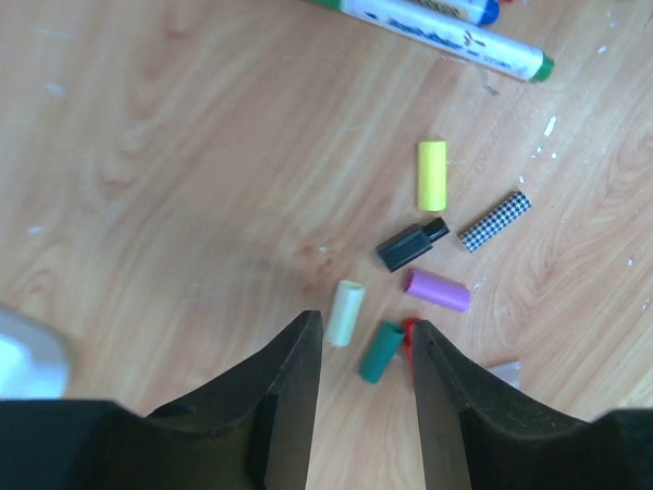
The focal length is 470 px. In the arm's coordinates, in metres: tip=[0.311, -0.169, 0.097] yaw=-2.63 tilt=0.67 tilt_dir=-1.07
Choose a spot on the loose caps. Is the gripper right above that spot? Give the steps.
Loose caps: pixel (431, 173)
Spot straight below the gripper: (365, 271)
Error right in the picture ≈ 0.029 m
Error up in the picture ≈ 0.047 m
Picture right, in the arm's axes = (cos(yaw), sin(yaw)) = (cos(-2.63), sin(-2.63)) = (-0.872, -0.490)
Picture up, in the arm's axes = (-sin(yaw), cos(yaw)) = (0.490, -0.872)
Move = error right * picture right + error up * picture up = 0.029 * (-0.872, -0.490) + 0.047 * (0.490, -0.872) = (-0.002, -0.055) m
Target = tip + move = (0.311, -0.169) + (-0.002, -0.055) = (0.309, -0.224) m
Length of the move = sqrt((-0.002)^2 + (-0.055)^2) = 0.055 m
Lined up (within 0.02 m)? 0.055 >= 0.02, so no
